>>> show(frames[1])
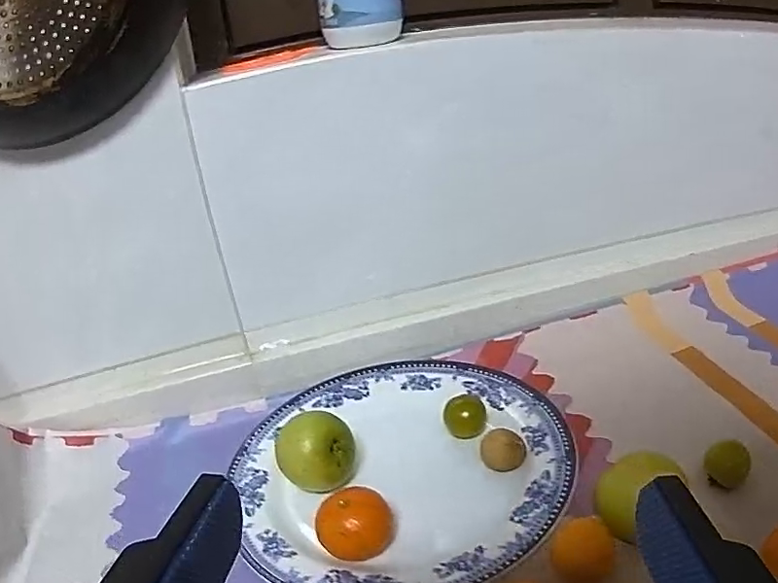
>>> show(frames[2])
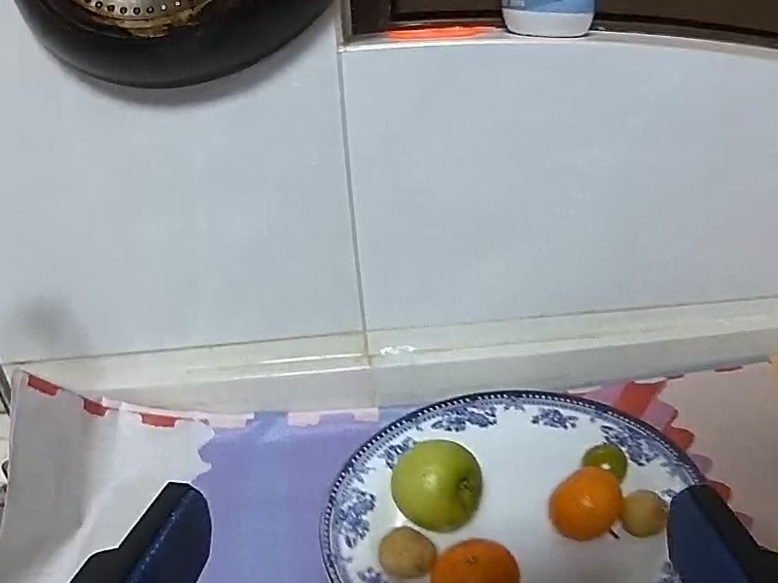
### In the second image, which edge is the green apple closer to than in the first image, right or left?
right

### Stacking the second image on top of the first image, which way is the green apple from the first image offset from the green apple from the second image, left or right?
left

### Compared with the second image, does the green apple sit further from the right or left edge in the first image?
right

